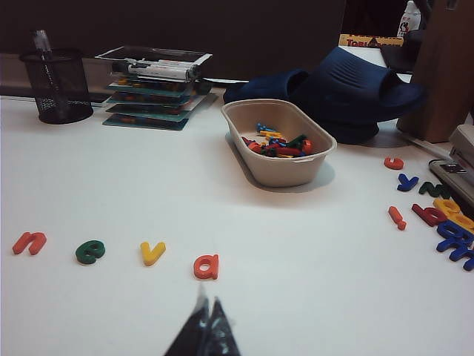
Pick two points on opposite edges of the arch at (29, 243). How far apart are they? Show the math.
Physical span ≈ 2.5 cm
Opposite edges: (15, 243), (44, 243)
Apparent span = 44 - 15 = 29 px
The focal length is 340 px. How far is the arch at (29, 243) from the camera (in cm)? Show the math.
Depth = focal length · physical span / apparent span = 340 · 2.5 / 29 = 29.3 cm
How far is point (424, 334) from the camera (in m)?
0.246
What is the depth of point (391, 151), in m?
0.495
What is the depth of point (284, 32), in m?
0.643
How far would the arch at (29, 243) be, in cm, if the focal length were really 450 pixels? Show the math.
Depth = focal length · physical span / apparent span = 450 · 2.5 / 29 = 38.8 cm
